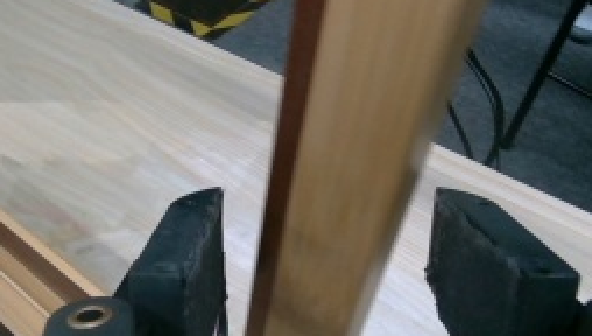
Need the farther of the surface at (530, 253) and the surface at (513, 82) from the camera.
The surface at (513, 82)

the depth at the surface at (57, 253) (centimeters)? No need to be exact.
19 cm

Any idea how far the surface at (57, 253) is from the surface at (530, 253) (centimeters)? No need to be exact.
18 cm

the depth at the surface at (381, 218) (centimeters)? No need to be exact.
8 cm

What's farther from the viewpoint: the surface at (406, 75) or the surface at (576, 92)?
The surface at (576, 92)

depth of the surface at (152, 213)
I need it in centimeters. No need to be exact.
32 cm

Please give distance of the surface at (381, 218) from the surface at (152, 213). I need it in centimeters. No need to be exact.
26 cm

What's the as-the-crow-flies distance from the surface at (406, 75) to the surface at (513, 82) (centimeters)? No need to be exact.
138 cm

